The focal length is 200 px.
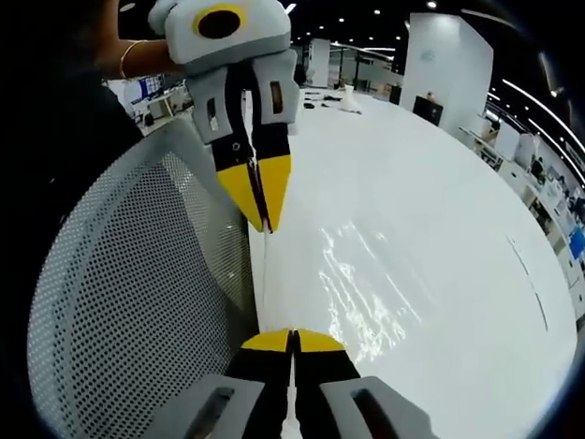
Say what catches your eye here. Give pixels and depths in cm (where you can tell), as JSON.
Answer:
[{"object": "white perforated mesh panel", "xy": [131, 302]}, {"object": "white table", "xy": [431, 181], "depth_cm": 38.7}]

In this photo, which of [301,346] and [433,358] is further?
[433,358]

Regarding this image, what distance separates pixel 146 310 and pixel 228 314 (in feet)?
0.29

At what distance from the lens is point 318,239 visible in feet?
0.82

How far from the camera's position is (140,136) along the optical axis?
16.1 centimetres

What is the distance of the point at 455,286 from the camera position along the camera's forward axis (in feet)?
0.64

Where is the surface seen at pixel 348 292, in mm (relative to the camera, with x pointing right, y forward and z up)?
(61, 198, -78)

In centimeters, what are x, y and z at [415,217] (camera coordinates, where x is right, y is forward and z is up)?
(20.7, 28.9, 0.7)

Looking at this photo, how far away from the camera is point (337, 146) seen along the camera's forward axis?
46.3 centimetres

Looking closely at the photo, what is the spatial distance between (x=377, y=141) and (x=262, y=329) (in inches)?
22.35

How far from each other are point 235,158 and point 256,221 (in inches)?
1.69

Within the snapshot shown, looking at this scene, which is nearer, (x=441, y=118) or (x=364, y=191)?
(x=364, y=191)

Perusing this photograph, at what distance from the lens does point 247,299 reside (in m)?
0.20

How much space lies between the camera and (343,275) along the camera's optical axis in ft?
0.70

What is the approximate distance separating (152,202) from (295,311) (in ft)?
0.59

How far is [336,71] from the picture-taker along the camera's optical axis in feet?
15.53

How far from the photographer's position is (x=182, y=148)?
218 millimetres

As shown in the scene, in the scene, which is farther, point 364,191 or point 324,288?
point 364,191
